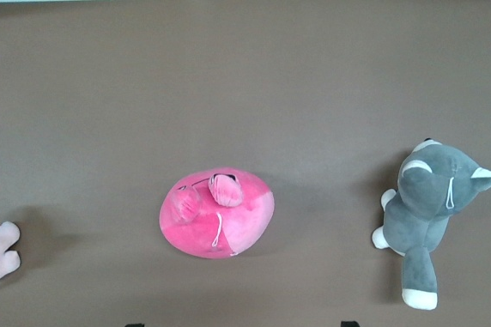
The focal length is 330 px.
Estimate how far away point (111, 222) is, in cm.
62.8
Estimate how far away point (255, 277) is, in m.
0.63
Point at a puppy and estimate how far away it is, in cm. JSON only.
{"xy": [2, 251], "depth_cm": 59.3}
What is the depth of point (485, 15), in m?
0.62
